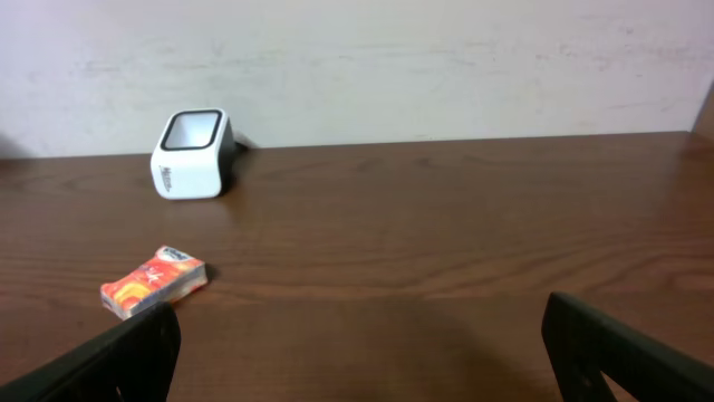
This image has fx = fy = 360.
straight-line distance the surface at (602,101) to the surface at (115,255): 28.1 inches
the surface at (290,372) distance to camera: 10.3 inches
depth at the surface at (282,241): 15.5 inches
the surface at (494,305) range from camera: 12.0 inches
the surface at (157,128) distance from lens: 23.7 inches
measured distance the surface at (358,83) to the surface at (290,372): 16.9 inches
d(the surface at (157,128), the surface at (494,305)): 22.6 inches
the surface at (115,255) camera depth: 15.3 inches
